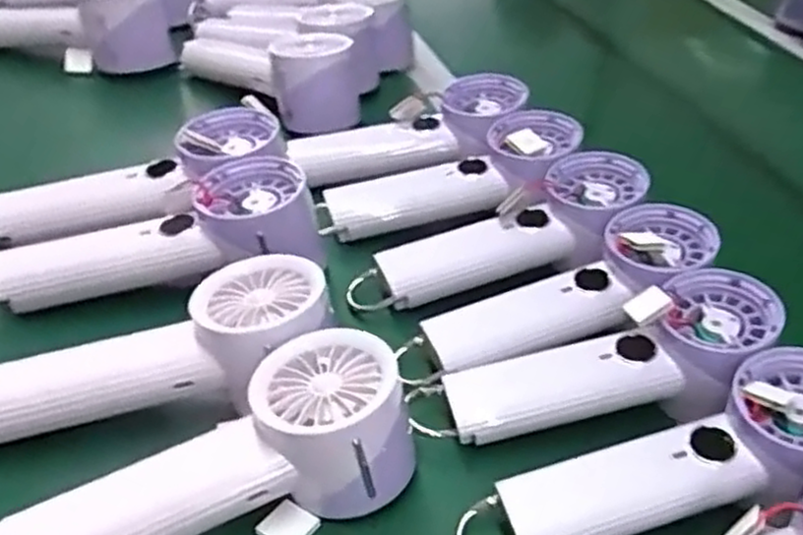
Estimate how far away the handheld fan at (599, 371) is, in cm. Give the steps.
Edge pixels: (459, 441), (783, 303)
True size ≈ 18.3 cm
Apparent size = √((783 - 459)² + (441 - 303)²) = 352 px
Focal length ≈ 760 px
Depth = focal length · true size / apparent size = 760 · 18.3 / 352 = 39.5 cm
